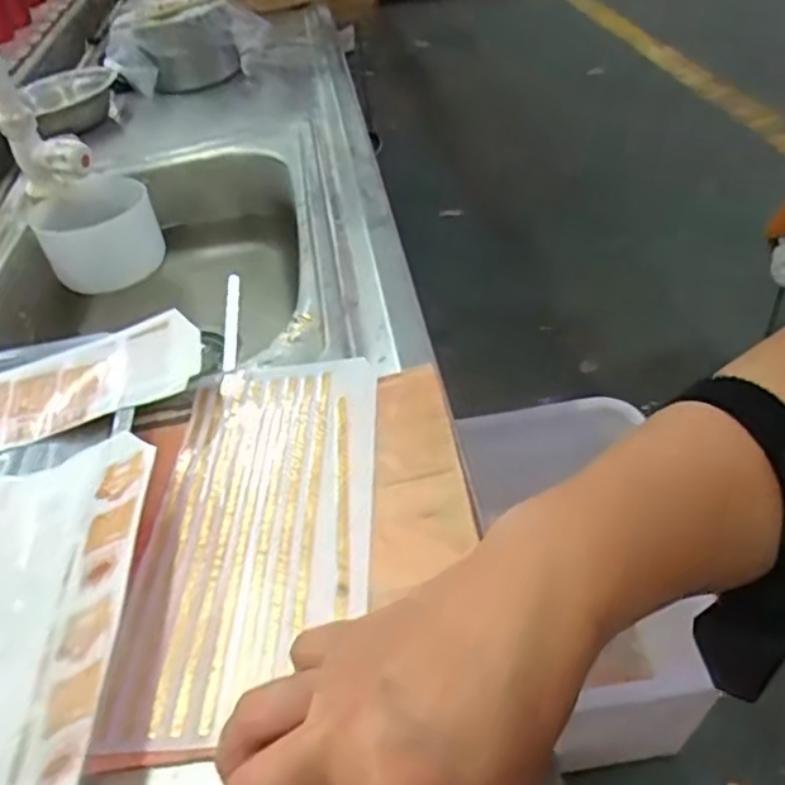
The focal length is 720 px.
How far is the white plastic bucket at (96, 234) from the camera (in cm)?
79.5
